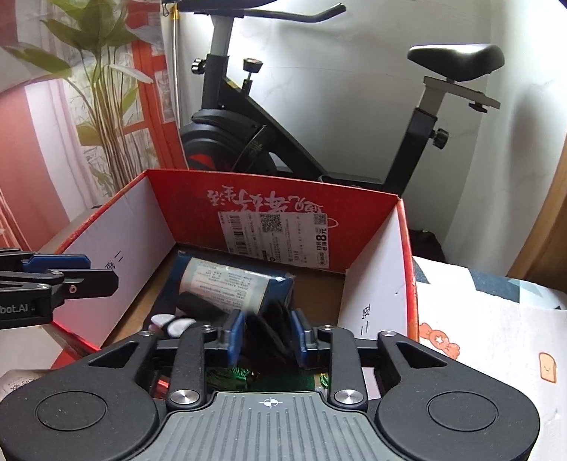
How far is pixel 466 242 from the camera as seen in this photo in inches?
30.48

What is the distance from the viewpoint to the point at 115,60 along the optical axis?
0.442 metres

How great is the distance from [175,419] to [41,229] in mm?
564

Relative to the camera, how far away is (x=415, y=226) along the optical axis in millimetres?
1056

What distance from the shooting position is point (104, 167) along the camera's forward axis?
517 millimetres

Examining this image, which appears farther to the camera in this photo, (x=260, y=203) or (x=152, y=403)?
(x=260, y=203)

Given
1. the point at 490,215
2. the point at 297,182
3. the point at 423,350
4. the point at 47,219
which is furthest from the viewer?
the point at 490,215

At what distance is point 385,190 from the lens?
2.402 ft

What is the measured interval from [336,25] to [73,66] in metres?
0.778

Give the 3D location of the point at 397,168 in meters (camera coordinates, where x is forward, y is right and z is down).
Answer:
(0.681, 0.300, -0.165)

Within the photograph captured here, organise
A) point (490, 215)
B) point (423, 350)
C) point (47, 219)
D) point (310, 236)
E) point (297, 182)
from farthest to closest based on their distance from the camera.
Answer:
1. point (490, 215)
2. point (47, 219)
3. point (310, 236)
4. point (297, 182)
5. point (423, 350)

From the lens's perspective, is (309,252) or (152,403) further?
(309,252)

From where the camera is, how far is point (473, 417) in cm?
4.1

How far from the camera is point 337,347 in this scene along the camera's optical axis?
0.082 meters

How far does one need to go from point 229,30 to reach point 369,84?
1.576 feet

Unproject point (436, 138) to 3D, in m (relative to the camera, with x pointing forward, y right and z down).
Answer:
(0.593, 0.384, -0.234)

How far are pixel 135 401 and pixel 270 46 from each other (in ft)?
3.503

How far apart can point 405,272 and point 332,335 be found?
0.392ft

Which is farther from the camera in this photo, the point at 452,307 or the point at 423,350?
the point at 452,307

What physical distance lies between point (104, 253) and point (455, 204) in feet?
3.628

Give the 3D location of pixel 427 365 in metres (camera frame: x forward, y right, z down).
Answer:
(0.072, 0.047, 0.042)

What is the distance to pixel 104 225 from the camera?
256 mm

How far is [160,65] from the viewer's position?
1.866 feet
